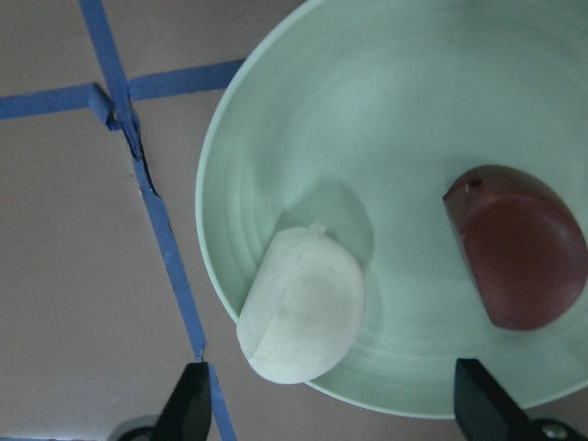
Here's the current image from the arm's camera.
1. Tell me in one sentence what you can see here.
A pale green dish holds a white bun-like object and a glossy reddish-brown one, on a greyish surface marked with strips of blue tape.
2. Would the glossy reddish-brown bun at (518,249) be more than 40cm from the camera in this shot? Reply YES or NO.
NO
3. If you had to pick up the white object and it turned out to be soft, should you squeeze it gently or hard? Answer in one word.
Gently
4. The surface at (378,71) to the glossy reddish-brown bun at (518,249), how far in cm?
8.2cm
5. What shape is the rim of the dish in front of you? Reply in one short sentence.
Its rim is curved, like part of a circle.
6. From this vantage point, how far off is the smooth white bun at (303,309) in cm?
16.6cm
